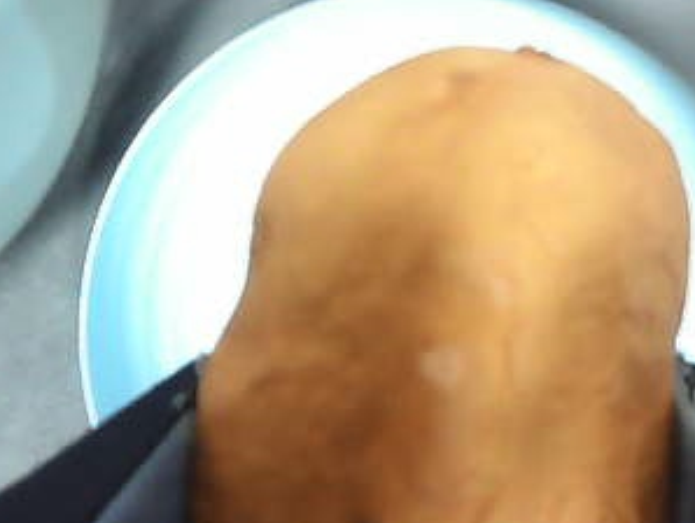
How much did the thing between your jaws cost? I can't tell from a photo.
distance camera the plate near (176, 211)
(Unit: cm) about 31 centimetres
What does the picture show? It shows a smooth, golden-brown, rounded object between my dark gripper jaws, above a pale round dish on a grey surface.
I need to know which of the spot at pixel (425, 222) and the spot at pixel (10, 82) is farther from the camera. the spot at pixel (10, 82)
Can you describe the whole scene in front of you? A large, rounded, orange-brown object fills much of the view, with dark gripper jaws on either side of it. Behind it is a round white and pale blue dish on a grey surface. Part of another round, pale item shows in the top left corner.
